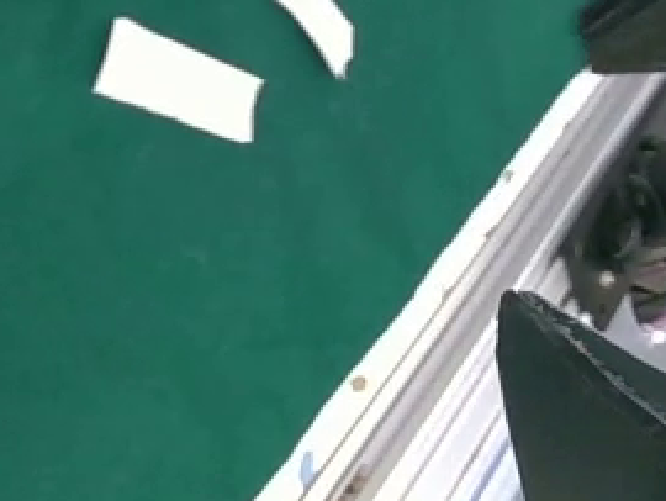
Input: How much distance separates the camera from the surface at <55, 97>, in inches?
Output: Around 10.9 inches.
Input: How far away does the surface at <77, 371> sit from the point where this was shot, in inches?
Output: Around 11.6 inches.
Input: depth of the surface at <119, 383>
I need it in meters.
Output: Around 0.308 meters.
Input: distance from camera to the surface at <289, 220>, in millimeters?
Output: Around 362 millimeters.
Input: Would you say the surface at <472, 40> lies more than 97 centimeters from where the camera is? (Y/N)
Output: N.
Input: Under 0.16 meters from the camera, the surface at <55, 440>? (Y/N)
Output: N.
